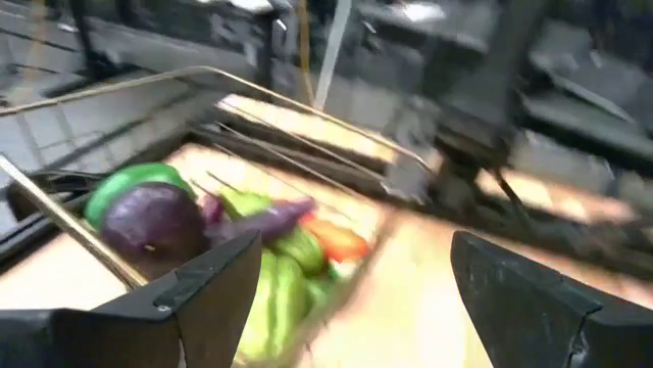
farther from camera: the spot at pixel (130, 14) than the spot at pixel (573, 208)? Yes or no?
Yes

Seen from the camera, which is farther off, the spot at pixel (6, 195) or the spot at pixel (93, 47)?
The spot at pixel (93, 47)

The spot at pixel (313, 285) or the spot at pixel (275, 319), which one's closer?
The spot at pixel (275, 319)

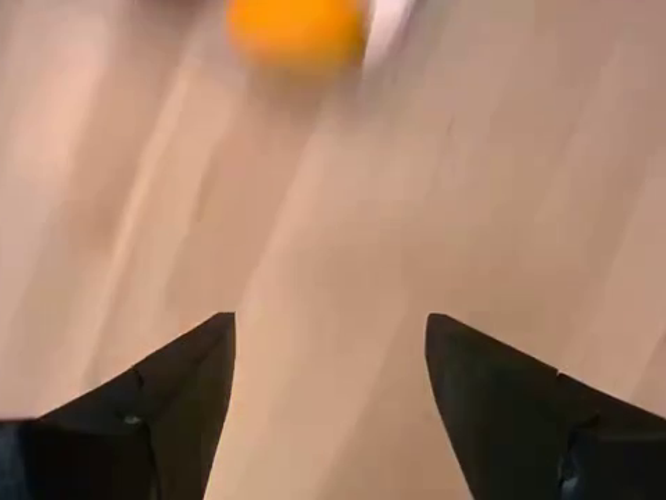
farther from camera: the spot at pixel (144, 327) than the spot at pixel (543, 413)? Yes or no?
Yes

Seen from the camera, which is farther off, the spot at pixel (511, 470) or the spot at pixel (439, 64)?
The spot at pixel (439, 64)

